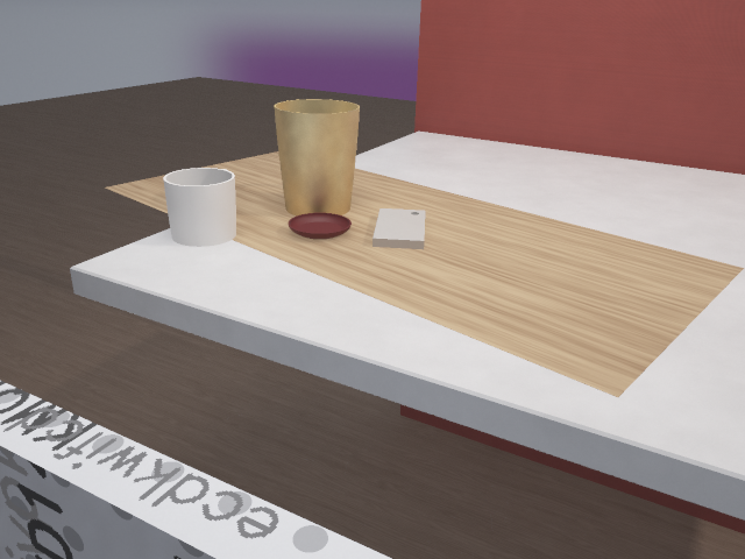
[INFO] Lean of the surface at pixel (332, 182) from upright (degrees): 5°
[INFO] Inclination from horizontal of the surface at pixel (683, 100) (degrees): 90°
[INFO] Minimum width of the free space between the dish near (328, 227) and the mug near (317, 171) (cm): 1.0 cm
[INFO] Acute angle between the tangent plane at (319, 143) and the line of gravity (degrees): 4°
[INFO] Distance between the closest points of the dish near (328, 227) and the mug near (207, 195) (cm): 5.4 cm
